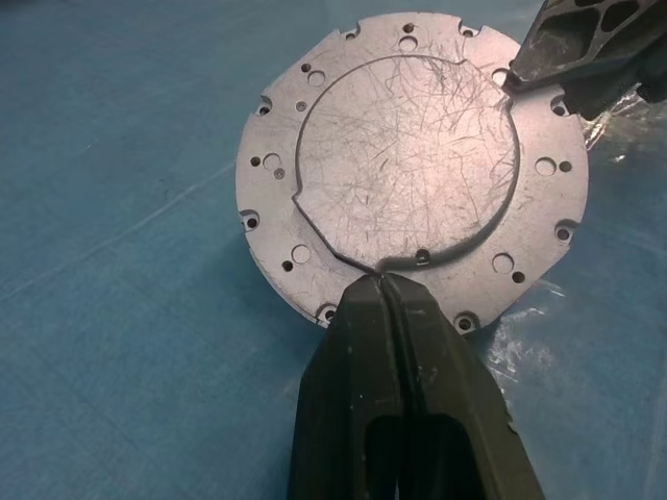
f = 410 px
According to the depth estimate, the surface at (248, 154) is 5 inches from the camera.
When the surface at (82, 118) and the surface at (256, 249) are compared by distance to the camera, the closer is the surface at (256, 249).
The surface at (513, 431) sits 2 inches from the camera.
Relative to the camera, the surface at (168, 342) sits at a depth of 5 inches.
